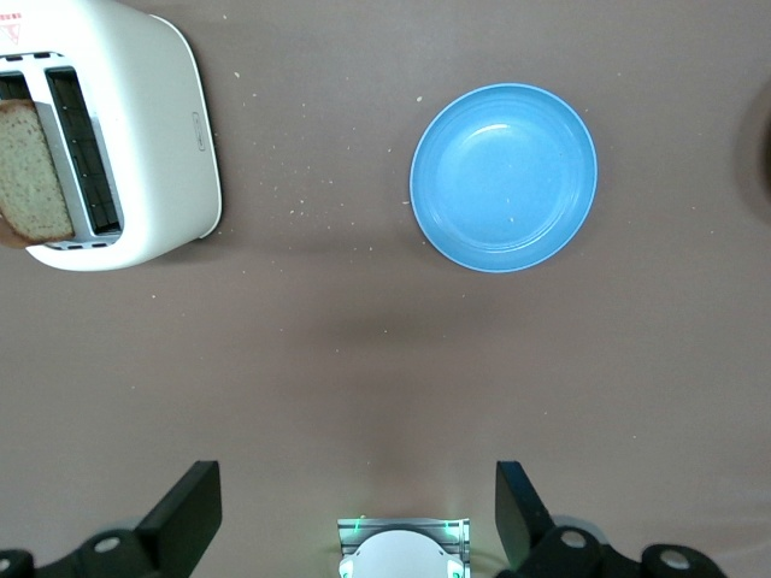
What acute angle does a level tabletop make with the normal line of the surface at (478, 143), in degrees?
Approx. 88 degrees.
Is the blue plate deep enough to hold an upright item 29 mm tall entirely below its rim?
No.
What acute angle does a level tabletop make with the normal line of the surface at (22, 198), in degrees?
Approx. 3 degrees.
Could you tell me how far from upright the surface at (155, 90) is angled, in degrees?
Approx. 0 degrees.
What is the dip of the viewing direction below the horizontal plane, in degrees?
Approx. 71 degrees.
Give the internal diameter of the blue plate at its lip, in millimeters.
Approx. 188 mm.
